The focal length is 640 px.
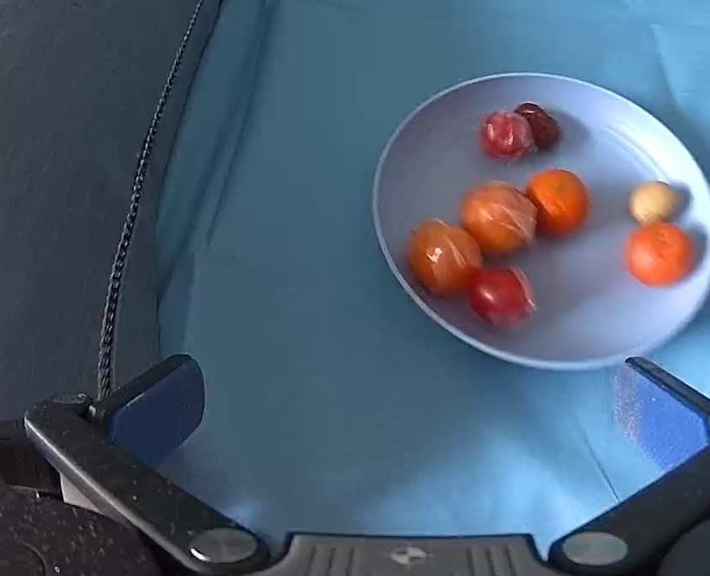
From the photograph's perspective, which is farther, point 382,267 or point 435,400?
point 382,267

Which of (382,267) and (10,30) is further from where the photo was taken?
(382,267)

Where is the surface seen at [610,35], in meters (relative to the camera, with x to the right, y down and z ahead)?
(0.187, -0.185, 0.413)

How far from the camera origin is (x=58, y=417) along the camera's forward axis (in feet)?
0.300

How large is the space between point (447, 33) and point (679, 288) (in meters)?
0.241

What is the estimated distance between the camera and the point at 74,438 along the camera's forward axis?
0.284ft

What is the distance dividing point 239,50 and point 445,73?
14.6cm

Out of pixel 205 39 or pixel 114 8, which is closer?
pixel 114 8

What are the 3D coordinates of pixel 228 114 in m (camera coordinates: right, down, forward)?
(-0.081, -0.108, 0.386)

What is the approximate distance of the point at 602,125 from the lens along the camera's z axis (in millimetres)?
359

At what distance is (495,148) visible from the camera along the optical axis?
35.0 centimetres

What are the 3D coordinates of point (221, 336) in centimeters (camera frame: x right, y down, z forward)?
(-6.6, 2.5, 31.0)

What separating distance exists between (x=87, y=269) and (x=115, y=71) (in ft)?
0.366

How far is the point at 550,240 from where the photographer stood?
0.331 meters

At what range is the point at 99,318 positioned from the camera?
0.275 m

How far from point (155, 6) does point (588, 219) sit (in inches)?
11.33

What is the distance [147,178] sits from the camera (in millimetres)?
336

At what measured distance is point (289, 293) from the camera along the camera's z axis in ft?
1.060

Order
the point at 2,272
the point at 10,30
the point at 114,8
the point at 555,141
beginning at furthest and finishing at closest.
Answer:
the point at 555,141
the point at 114,8
the point at 10,30
the point at 2,272

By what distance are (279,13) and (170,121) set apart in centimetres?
13.4

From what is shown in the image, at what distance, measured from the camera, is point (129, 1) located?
12.69 inches

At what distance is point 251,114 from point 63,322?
193 millimetres

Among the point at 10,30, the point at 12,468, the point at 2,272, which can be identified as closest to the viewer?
the point at 12,468
